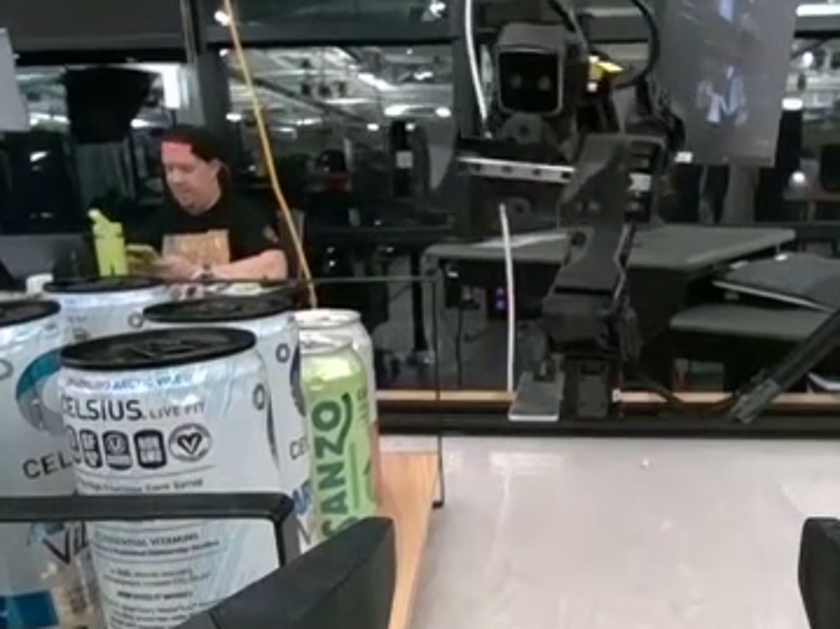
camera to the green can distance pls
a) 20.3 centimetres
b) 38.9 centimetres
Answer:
b
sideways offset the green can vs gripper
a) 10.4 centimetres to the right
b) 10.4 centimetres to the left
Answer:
b
